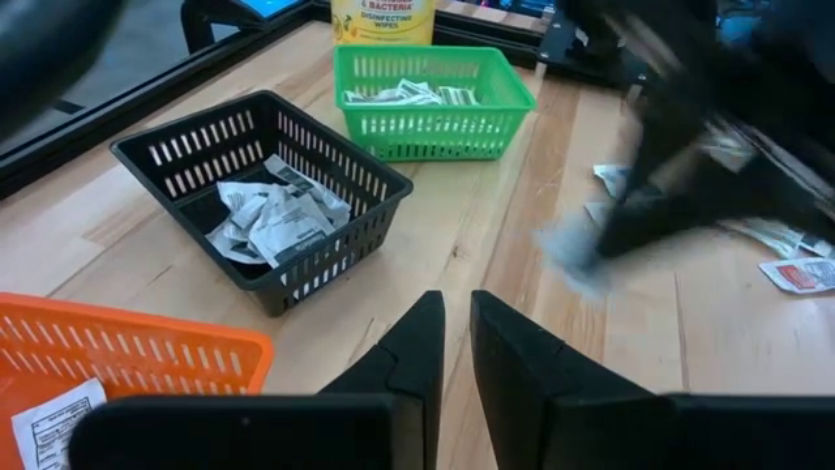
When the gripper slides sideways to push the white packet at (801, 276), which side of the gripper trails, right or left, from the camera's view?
Left

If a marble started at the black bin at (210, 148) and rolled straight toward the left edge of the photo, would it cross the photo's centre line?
No

